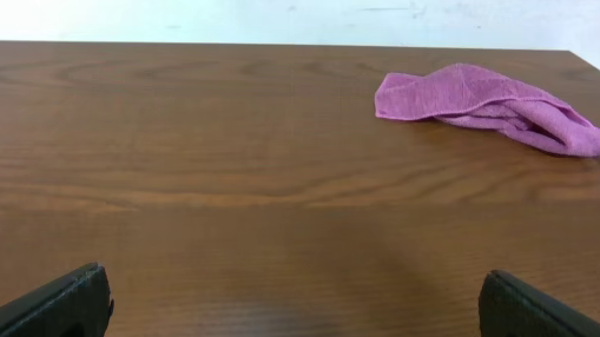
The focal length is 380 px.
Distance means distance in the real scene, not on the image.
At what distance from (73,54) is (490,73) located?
555 millimetres

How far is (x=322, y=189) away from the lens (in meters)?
0.353

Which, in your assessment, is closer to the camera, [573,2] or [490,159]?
[490,159]

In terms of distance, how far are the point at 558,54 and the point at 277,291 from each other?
628mm

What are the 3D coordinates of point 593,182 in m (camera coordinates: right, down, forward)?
(0.293, 0.013, 0.386)

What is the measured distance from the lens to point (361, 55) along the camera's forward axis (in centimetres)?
57.8

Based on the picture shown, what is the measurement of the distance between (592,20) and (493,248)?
55.2 centimetres

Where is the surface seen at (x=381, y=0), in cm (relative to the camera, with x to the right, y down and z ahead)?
(12.5, -25.9, 58.3)

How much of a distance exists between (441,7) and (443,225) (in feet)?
1.366

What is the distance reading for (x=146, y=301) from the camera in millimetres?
259

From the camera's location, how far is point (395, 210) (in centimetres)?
34.0

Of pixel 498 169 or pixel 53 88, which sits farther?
pixel 53 88

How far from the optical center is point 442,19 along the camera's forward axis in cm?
60.8

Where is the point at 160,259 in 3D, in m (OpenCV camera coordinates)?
(-0.104, 0.068, 0.284)

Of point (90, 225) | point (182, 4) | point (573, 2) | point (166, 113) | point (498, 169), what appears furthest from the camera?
point (573, 2)

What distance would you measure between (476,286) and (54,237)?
0.322 m

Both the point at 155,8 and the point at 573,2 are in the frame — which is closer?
the point at 155,8

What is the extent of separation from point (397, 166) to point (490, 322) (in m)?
0.300

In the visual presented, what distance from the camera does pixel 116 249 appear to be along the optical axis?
28.8 centimetres

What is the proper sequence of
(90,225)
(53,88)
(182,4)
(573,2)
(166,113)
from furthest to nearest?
(573,2), (182,4), (53,88), (166,113), (90,225)

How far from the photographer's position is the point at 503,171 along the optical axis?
1.279 ft

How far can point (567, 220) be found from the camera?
0.343 metres

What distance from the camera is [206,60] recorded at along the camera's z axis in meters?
0.538
